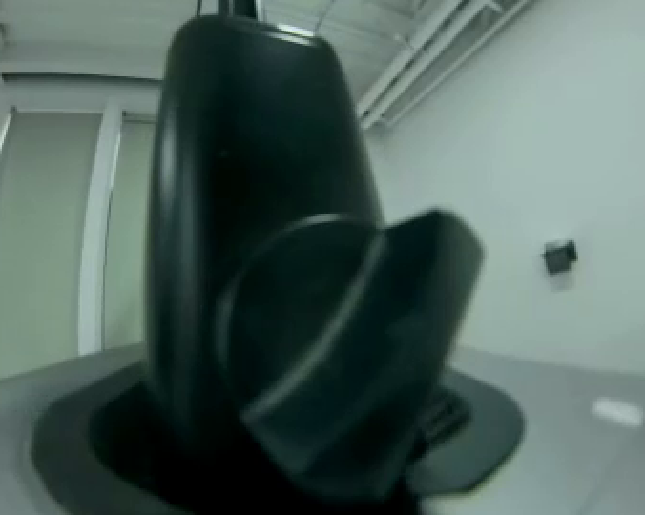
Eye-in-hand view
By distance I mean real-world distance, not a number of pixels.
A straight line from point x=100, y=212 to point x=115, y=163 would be 36 centimeters long.
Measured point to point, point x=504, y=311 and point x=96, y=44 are 306 centimeters apart.
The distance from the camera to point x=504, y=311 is 165 centimeters.
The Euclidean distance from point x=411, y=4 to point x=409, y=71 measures 45 centimeters.
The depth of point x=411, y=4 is 141 centimeters.
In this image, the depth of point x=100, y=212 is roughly 134 centimeters.
